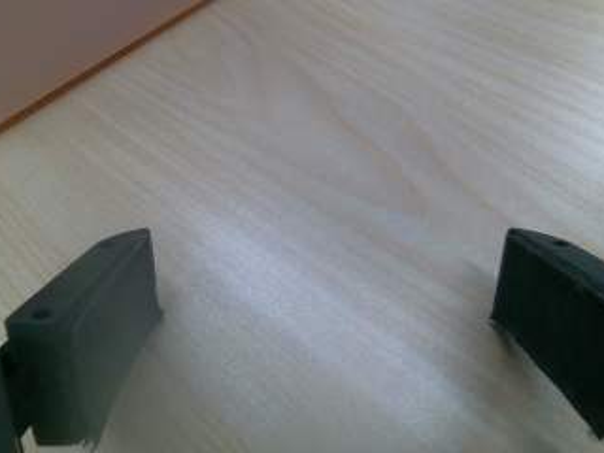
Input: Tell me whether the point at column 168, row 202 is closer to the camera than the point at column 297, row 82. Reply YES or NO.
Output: YES
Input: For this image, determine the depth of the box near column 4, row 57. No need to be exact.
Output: It's about 15 centimetres away.
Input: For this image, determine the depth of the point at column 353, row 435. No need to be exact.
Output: The depth is 11 centimetres.
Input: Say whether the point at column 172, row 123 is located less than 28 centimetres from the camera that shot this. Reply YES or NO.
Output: YES
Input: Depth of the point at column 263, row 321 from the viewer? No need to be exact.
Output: 12 centimetres, roughly.
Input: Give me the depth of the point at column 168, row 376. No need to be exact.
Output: Roughly 11 centimetres.
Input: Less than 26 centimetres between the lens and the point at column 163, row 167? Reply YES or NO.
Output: YES
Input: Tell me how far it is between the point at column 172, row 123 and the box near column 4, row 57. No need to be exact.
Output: Roughly 7 centimetres.
